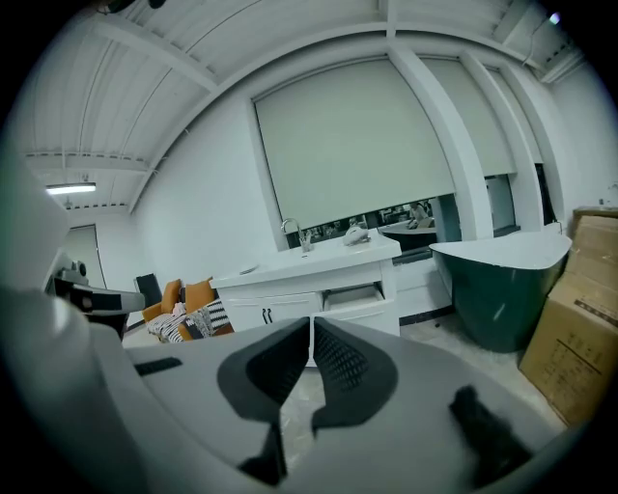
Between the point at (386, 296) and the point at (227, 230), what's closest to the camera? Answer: the point at (386, 296)
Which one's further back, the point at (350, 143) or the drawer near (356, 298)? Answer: the point at (350, 143)
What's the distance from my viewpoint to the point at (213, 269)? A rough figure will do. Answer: 148 cm
